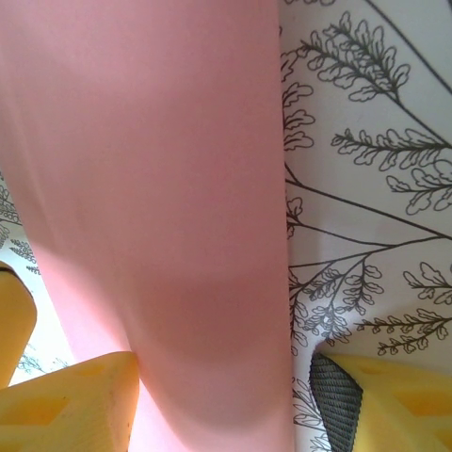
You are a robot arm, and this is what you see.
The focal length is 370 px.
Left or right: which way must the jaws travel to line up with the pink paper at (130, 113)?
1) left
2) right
1
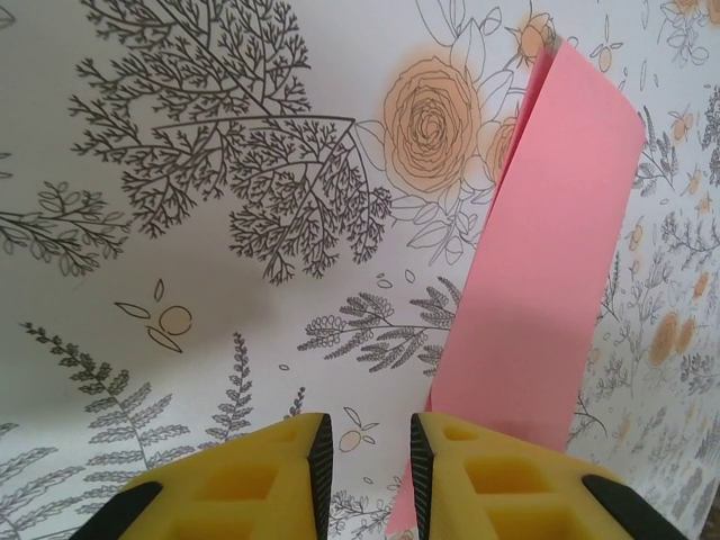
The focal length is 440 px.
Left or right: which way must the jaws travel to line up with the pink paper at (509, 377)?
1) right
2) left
1
